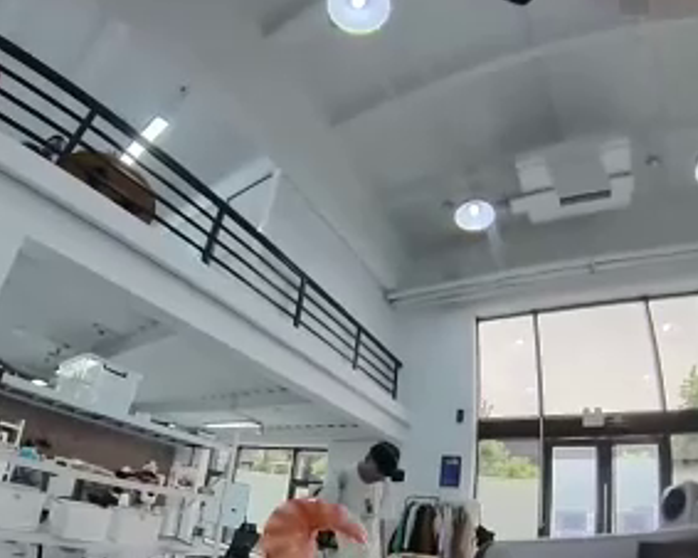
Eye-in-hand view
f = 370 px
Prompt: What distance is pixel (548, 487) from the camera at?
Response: Approximately 426 centimetres.

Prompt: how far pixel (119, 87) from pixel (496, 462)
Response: They're about 737 centimetres apart.

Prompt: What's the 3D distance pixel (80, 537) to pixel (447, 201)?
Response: Roughly 610 centimetres in a straight line.

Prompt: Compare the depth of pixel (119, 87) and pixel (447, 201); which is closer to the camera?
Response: Pixel (119, 87), it seems.

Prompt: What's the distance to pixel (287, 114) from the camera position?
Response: Depth: 470 centimetres.

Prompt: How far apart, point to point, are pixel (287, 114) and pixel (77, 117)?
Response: The distance is about 269 centimetres.

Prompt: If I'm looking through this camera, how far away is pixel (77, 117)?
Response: 240 centimetres or so.

